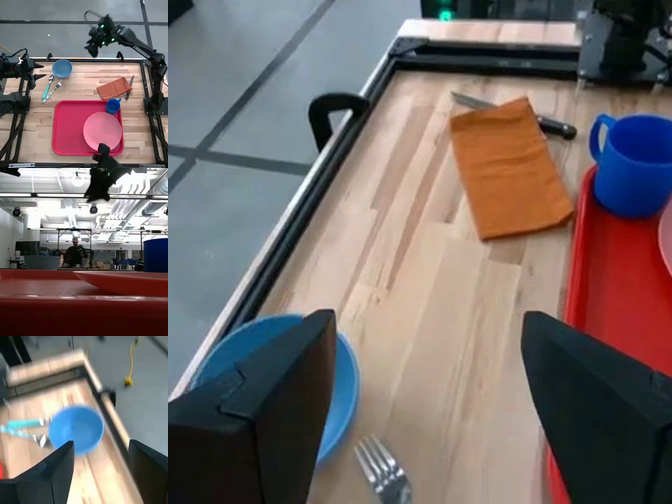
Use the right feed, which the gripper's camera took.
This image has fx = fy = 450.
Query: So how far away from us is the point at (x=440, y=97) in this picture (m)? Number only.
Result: 0.741
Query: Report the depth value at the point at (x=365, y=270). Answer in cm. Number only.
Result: 53.5
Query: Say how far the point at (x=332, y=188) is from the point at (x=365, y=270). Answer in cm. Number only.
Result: 15.7
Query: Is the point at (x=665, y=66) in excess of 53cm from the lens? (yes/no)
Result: yes
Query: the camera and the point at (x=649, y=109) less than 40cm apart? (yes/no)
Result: no
